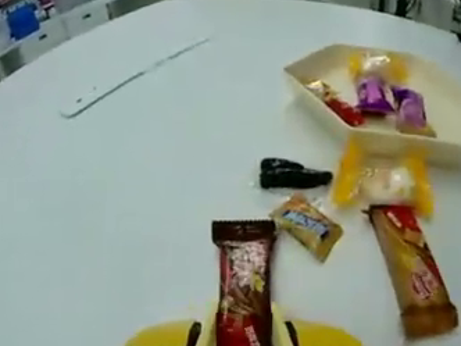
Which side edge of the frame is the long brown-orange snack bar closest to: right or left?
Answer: Right.
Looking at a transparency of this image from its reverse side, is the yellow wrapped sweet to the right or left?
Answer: Left.
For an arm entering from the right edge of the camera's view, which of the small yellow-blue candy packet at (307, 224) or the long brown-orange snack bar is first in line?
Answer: The long brown-orange snack bar.
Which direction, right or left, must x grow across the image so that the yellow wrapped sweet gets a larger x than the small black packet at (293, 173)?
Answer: Right.
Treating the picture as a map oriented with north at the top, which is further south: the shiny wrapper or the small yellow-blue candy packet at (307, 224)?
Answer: The shiny wrapper.
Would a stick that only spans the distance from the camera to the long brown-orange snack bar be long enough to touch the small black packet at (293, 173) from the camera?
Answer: No.
